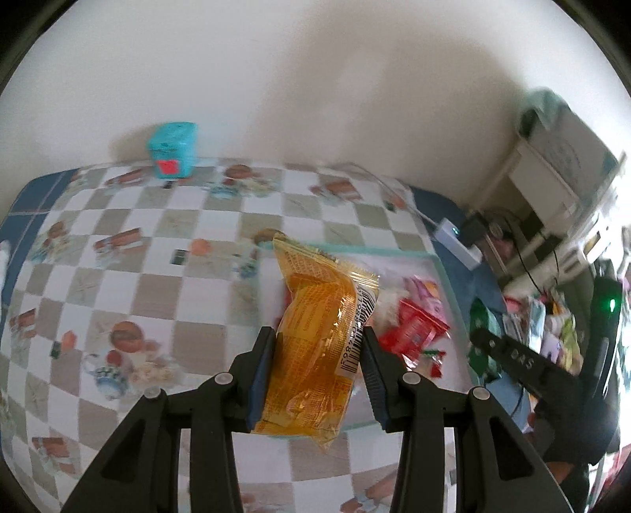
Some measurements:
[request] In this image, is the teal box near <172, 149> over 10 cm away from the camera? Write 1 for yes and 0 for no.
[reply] 1
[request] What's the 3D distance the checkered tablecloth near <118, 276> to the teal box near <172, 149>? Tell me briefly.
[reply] About 21.9 cm.
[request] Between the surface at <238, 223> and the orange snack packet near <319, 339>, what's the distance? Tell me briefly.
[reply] Straight line: 29.4 cm.
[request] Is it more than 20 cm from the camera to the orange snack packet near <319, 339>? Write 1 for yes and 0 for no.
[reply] 0
